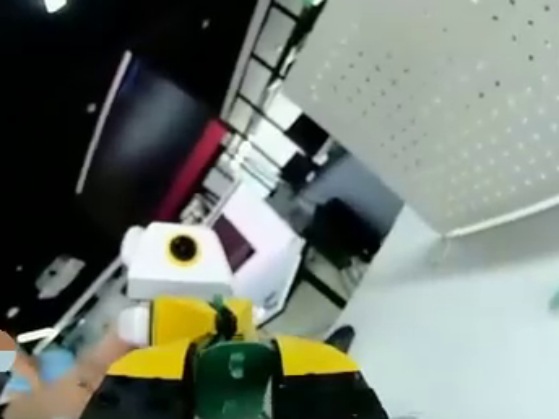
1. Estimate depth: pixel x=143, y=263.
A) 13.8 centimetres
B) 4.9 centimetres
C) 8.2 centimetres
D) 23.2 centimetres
D)
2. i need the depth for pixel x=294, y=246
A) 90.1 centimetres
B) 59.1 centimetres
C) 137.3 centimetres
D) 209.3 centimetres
A)
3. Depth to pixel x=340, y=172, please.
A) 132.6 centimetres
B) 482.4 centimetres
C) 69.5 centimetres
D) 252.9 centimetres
D)
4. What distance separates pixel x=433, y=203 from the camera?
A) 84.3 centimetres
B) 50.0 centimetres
B)
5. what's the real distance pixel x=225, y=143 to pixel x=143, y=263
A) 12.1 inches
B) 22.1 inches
B)
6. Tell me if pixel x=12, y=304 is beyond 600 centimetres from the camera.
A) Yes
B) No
B)
